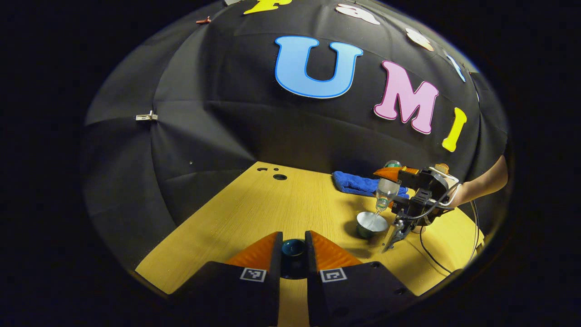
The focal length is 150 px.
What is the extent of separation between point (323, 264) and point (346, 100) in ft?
1.82

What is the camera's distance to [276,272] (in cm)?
6.6

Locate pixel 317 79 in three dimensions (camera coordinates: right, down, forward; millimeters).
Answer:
(98, -362, 425)

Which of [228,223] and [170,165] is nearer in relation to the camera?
[228,223]

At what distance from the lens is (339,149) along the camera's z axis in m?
0.57

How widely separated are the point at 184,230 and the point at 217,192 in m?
0.44

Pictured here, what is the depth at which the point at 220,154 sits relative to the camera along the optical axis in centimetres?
58.7

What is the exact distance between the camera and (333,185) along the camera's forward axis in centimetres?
55.7

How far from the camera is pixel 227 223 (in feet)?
0.88

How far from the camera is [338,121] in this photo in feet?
1.66

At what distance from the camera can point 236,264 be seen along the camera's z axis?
7.0 centimetres

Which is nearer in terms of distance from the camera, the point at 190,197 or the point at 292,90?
the point at 292,90

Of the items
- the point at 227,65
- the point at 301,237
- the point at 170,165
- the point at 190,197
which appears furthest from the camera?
the point at 190,197

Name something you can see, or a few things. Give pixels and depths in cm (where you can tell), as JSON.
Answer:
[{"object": "blue cloth", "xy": [358, 184], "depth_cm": 53.5}, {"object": "dark teal teacup lid", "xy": [293, 249], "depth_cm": 10.7}, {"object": "bottle", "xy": [385, 193]}, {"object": "cable", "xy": [431, 259]}]

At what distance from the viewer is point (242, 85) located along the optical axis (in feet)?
1.51

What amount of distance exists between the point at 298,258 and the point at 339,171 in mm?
572

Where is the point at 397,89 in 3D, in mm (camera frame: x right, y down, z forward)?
(431, -360, 379)

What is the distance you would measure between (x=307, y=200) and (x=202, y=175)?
475 millimetres
